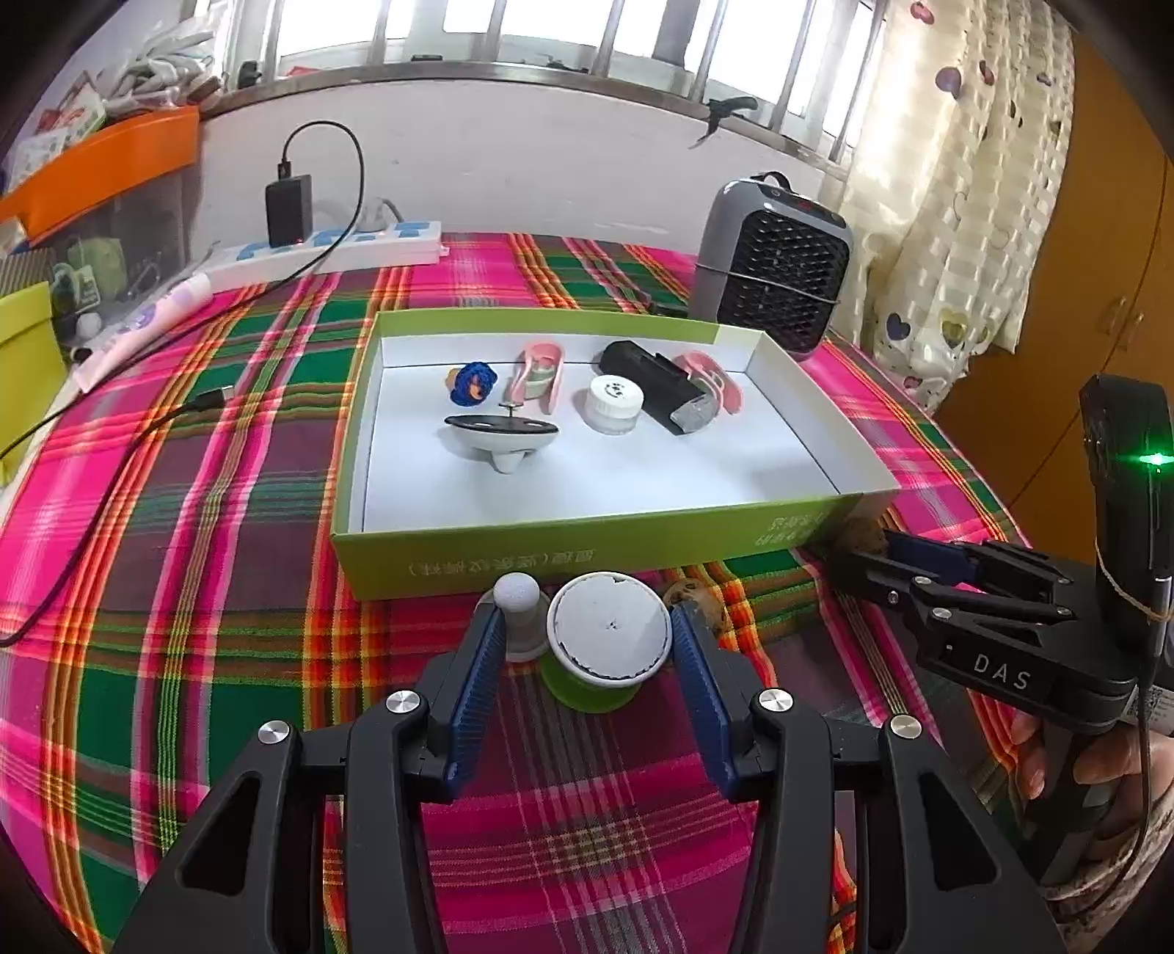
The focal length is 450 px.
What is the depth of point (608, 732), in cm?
12.5
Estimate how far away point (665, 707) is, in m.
0.133
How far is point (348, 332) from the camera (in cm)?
24.8
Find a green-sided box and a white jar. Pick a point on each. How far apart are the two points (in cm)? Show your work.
Green-sided box: at (514, 555), depth: about 13.5 cm
White jar: at (613, 404), depth: about 20.7 cm
Gap across the image: about 7.0 cm
Depth gap = 20.7 - 13.5 = 7.2 cm
Total distance = sqrt(gap across the image^2 + depth gap^2) = sqrt(7.0^2 + 7.2^2) = 10.0 cm
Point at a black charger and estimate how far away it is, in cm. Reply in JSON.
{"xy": [290, 212], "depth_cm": 28.0}
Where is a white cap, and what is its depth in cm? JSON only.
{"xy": [610, 628], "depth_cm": 11.6}
